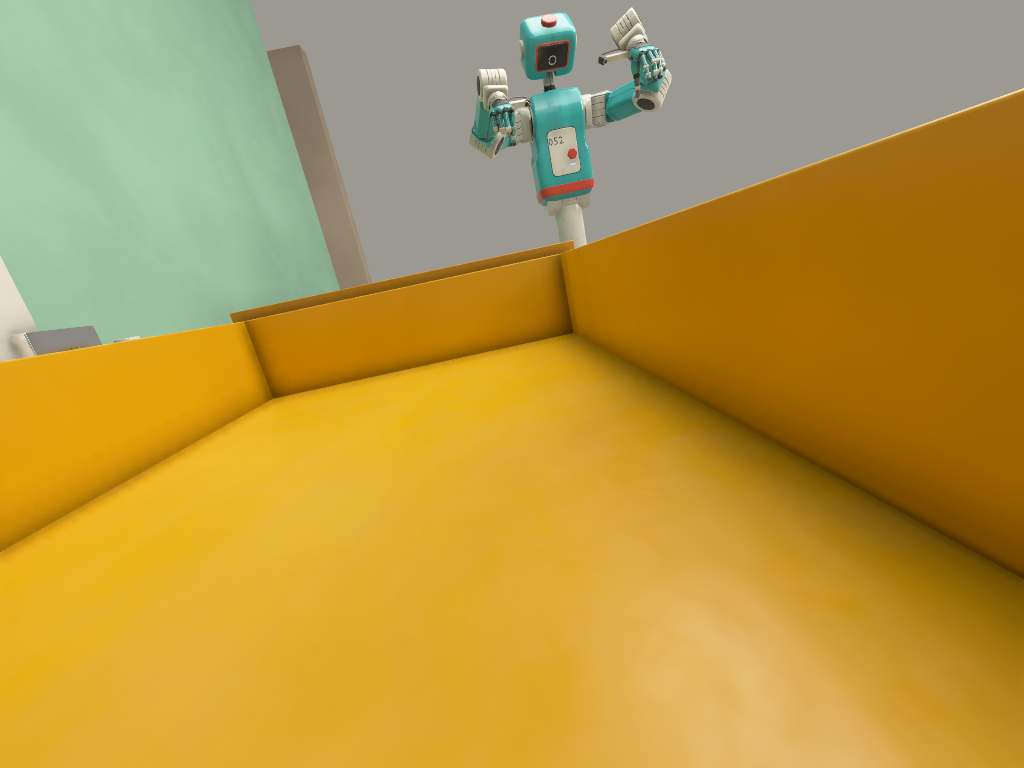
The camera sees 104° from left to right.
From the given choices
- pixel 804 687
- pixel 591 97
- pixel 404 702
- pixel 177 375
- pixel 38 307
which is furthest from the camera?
pixel 591 97

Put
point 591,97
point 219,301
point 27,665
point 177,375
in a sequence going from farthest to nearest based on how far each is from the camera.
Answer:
point 591,97, point 219,301, point 177,375, point 27,665

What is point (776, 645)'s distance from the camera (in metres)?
0.13

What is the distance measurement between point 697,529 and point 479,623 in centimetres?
10.7

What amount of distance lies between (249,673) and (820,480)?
27.4 centimetres

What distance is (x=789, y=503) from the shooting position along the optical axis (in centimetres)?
19.2

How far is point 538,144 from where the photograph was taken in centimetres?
123.9

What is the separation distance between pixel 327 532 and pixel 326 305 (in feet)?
1.90

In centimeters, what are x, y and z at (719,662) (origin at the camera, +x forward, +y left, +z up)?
(12.8, -6.6, -8.9)

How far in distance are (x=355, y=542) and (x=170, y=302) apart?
3.297ft

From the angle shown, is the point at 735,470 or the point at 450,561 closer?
the point at 450,561

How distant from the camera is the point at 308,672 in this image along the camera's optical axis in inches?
6.15

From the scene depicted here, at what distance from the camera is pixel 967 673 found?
111mm

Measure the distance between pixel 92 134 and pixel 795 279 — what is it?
1245mm

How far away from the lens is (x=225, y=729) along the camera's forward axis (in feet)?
0.46

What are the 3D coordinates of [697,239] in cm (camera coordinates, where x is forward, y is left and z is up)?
(28.2, -13.0, 10.1)

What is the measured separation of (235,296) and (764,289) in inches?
52.78

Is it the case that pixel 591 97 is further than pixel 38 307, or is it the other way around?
pixel 591 97

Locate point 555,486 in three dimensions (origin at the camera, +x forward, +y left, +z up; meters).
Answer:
(0.250, -0.027, -0.064)

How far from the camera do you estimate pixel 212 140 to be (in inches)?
47.86

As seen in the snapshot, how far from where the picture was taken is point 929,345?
0.481 feet

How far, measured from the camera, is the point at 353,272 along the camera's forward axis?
9.074 ft

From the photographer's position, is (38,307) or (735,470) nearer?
(735,470)
